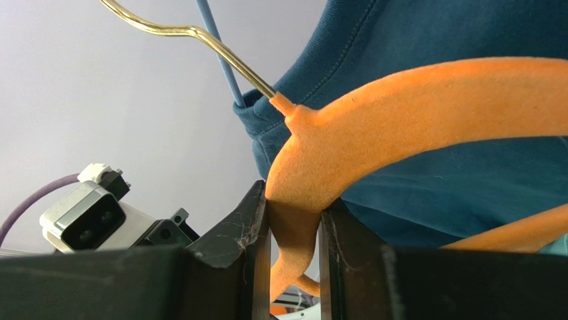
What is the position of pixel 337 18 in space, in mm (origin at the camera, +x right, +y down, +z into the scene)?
(19, -51, 120)

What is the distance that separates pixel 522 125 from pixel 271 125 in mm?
108

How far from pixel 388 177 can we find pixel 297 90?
120mm

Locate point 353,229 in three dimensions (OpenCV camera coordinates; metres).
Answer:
(0.019, 0.019, 0.092)

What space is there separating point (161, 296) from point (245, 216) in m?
0.063

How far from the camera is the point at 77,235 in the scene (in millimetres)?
237

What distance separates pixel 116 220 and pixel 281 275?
0.169 meters

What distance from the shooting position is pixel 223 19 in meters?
0.585

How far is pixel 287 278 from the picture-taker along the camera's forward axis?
15.0 centimetres

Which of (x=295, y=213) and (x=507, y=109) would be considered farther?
(x=295, y=213)

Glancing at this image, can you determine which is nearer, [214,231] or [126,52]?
[214,231]

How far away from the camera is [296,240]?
0.130 metres

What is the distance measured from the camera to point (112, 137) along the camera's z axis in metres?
0.653

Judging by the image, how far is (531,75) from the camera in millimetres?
80

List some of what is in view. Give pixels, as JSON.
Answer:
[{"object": "gold hook", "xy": [164, 31]}, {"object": "orange hanger", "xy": [441, 98]}]

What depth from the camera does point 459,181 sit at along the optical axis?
0.215m

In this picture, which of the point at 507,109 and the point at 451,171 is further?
the point at 451,171

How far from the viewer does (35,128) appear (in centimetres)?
62.9
